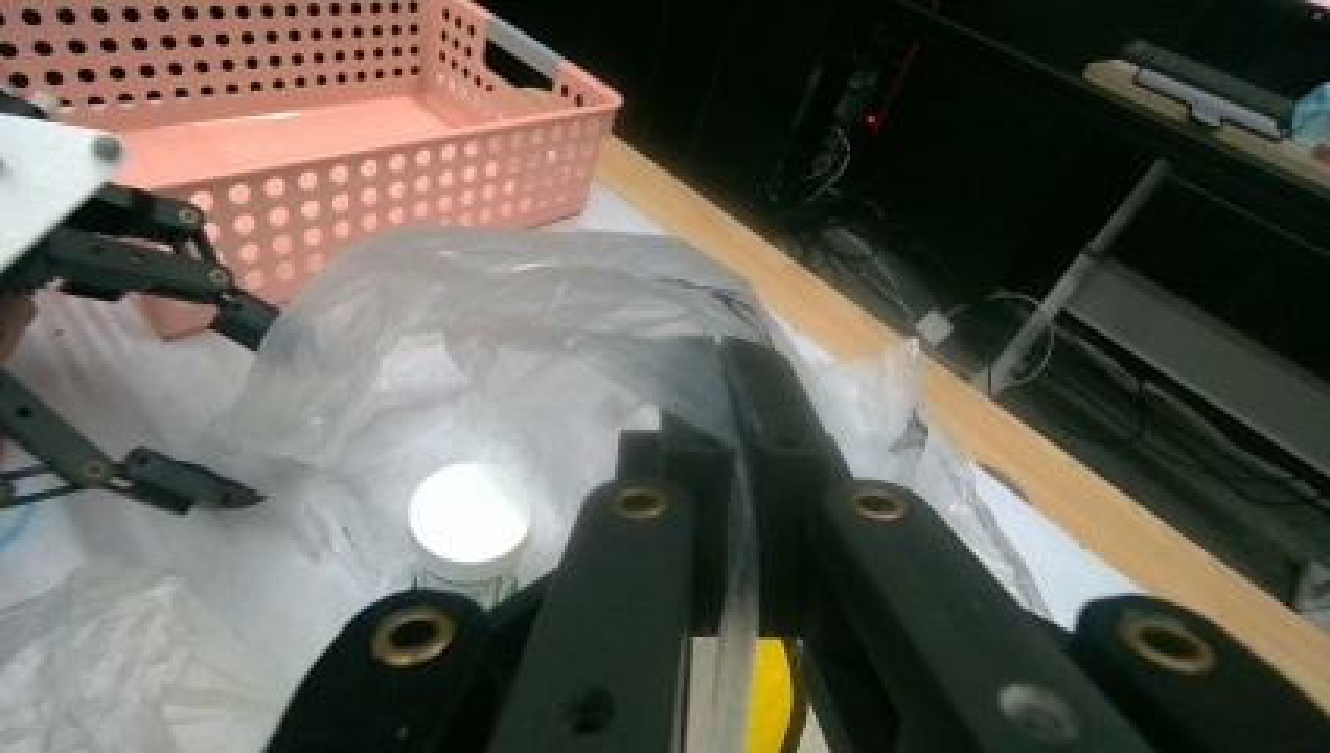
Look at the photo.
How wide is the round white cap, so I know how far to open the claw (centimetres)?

roughly 3.6 cm

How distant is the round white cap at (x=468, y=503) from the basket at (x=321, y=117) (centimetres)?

roughly 38.8 cm

